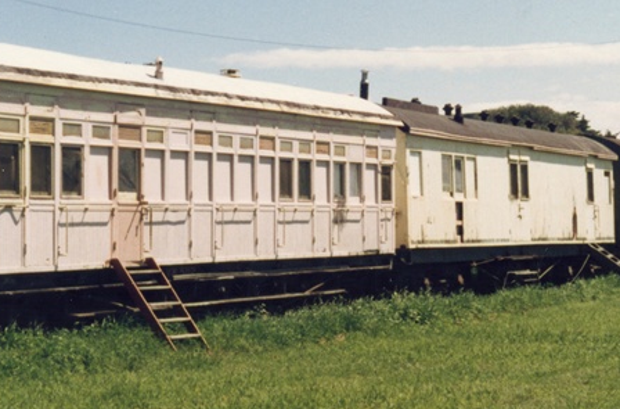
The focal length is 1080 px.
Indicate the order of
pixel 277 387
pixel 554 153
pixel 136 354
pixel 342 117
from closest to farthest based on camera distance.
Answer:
pixel 277 387, pixel 136 354, pixel 342 117, pixel 554 153

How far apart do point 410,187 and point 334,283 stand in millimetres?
2717

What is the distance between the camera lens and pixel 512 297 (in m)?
21.6

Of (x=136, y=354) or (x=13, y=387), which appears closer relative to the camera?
(x=13, y=387)

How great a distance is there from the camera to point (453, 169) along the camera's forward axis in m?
23.2

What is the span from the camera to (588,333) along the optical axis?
15.5 meters

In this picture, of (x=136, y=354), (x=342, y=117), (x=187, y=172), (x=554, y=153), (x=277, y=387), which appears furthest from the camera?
(x=554, y=153)

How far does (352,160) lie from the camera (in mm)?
20148

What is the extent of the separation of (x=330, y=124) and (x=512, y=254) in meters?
7.69

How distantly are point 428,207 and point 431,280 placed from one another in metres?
1.86

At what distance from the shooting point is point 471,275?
24574mm

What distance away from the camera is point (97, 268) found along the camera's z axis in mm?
14946

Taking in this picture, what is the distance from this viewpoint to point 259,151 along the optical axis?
58.3 feet

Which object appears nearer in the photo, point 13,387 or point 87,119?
point 13,387

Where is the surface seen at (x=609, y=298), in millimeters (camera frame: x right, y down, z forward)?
(6514, 2046, 23369)

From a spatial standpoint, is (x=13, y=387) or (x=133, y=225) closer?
(x=13, y=387)

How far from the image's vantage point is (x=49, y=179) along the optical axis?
14.3 metres

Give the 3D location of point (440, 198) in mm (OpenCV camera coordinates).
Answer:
(2733, -115, 22540)

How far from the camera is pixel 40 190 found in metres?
14.2

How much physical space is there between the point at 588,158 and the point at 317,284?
12810 millimetres

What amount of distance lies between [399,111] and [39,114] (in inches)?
387

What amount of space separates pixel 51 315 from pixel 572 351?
700cm

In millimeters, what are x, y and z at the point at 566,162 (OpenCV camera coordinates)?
(6772, -1095, 28396)
